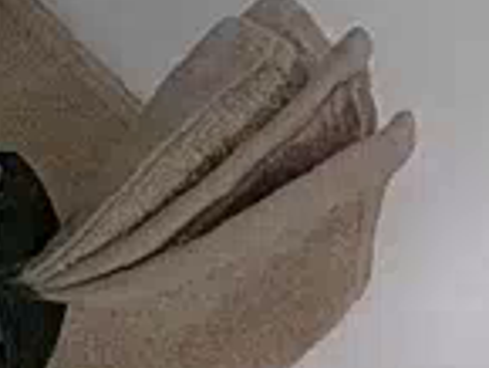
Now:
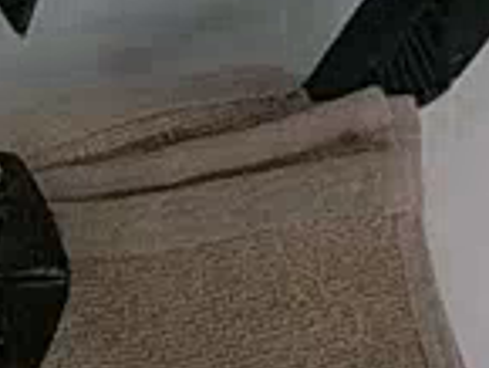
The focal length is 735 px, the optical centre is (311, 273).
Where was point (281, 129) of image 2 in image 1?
moved
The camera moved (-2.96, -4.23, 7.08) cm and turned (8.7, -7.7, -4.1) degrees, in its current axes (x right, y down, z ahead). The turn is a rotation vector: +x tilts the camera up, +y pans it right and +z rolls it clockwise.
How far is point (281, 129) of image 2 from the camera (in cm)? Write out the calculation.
Same point in image 1: it moved, so can't triangulate
Depth by eye ~ 21.5 cm
